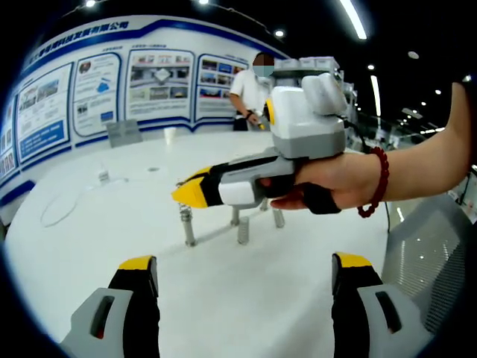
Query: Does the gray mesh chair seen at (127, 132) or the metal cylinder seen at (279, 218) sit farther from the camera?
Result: gray mesh chair
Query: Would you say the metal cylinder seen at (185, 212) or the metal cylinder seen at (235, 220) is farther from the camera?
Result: metal cylinder seen at (235, 220)
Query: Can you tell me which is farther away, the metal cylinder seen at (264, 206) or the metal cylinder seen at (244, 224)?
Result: metal cylinder seen at (264, 206)
